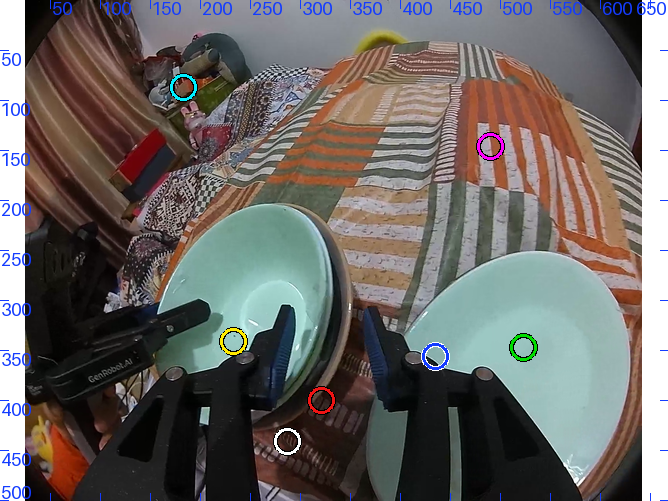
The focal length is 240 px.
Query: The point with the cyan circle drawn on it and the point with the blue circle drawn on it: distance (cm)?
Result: 157.0cm
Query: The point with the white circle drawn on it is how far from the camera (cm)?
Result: 12.0cm
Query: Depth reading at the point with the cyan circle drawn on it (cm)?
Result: 91.7cm
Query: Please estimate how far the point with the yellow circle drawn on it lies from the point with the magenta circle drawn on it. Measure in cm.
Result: 26.7cm
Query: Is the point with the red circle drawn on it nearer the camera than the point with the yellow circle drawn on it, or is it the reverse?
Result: The point with the red circle drawn on it
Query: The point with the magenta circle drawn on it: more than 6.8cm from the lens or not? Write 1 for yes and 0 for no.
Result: 1
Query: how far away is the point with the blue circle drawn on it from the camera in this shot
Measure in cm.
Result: 10.7cm
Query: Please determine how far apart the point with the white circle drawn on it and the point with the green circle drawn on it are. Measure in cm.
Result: 15.8cm
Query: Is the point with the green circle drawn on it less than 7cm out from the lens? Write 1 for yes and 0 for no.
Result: 0
